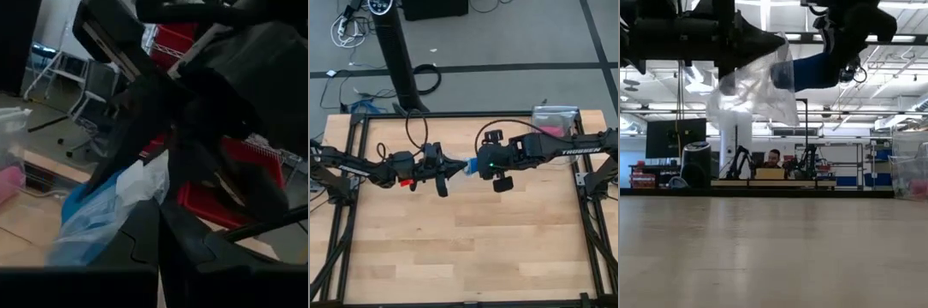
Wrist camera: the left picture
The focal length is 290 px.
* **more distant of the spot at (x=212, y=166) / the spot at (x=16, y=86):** the spot at (x=16, y=86)
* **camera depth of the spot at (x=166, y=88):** 17 cm
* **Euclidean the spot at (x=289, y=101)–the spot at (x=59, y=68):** 504 cm
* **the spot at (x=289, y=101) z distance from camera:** 13 cm
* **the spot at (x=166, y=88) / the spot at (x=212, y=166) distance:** 6 cm
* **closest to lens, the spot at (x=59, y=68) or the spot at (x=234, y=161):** the spot at (x=234, y=161)
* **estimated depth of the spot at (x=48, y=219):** 49 cm
